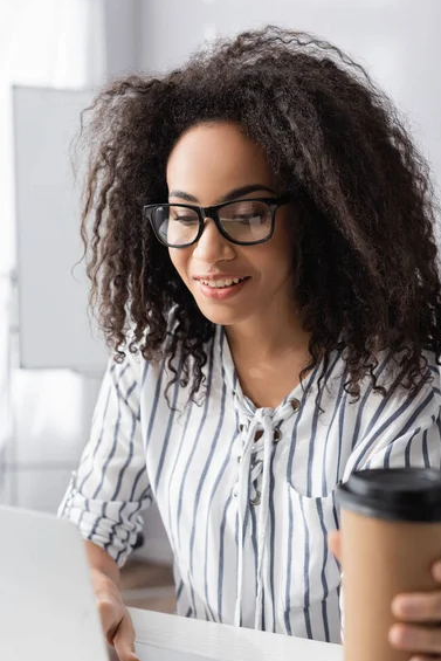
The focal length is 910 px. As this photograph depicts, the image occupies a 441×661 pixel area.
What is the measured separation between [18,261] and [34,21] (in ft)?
3.21

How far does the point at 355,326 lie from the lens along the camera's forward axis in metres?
1.25

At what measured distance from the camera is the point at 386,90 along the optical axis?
119 inches

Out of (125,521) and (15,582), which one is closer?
(15,582)

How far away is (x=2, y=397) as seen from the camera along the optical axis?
3281mm

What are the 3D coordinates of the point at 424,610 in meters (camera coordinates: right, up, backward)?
(0.13, -0.18, -0.59)

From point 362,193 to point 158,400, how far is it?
0.45 meters

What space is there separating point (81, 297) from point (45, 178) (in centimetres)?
41

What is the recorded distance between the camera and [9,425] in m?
3.30

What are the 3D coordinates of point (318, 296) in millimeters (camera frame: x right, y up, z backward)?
(136, 47, -1252)

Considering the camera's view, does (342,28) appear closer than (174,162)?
No

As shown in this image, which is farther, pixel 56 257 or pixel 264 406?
pixel 56 257

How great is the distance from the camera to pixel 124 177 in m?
1.38

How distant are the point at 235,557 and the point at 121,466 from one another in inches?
9.2

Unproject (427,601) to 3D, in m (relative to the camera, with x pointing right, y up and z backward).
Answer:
(0.13, -0.18, -0.59)

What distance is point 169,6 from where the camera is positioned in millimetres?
3551

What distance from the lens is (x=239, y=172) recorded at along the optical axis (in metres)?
1.15

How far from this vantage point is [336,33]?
3163 mm

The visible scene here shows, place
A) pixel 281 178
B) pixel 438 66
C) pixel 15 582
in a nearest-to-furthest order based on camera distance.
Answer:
pixel 15 582 < pixel 281 178 < pixel 438 66

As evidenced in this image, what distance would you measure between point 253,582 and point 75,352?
1.88m

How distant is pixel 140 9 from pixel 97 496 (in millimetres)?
2739

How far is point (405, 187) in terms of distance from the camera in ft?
4.04

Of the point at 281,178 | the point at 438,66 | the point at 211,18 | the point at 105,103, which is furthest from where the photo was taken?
the point at 211,18
